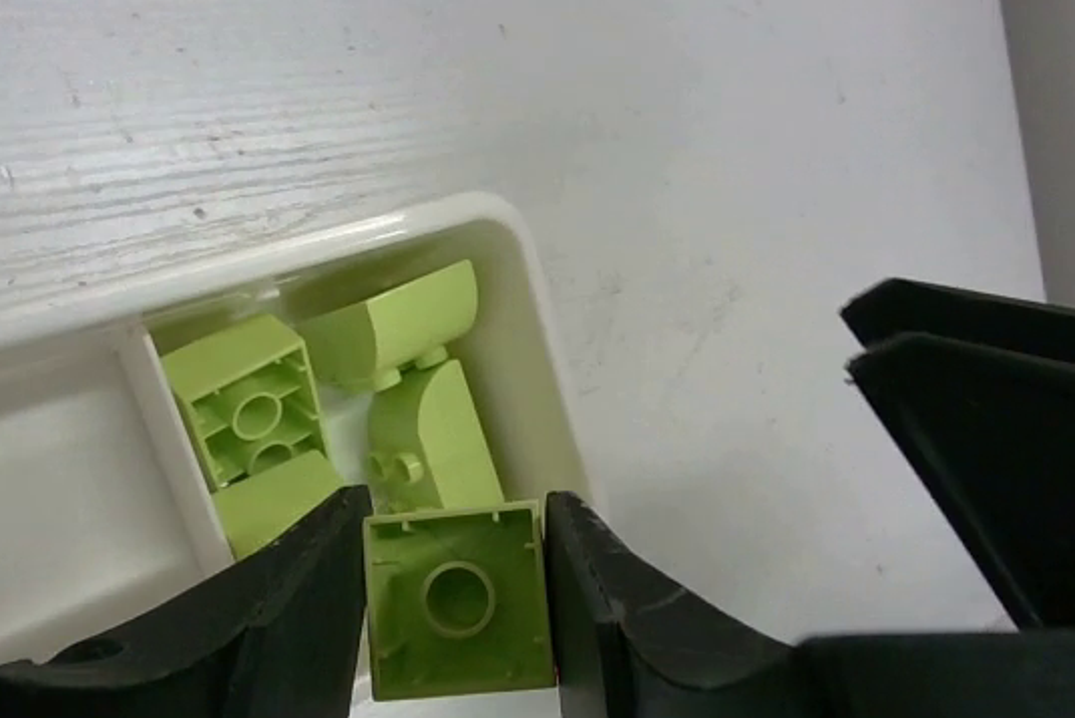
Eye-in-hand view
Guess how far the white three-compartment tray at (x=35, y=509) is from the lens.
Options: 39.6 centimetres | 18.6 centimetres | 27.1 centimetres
18.6 centimetres

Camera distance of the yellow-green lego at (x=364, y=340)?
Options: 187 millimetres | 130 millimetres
187 millimetres

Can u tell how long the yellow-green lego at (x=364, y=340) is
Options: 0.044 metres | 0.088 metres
0.044 metres

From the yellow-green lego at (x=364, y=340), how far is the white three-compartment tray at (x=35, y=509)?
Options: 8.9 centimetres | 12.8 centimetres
8.9 centimetres

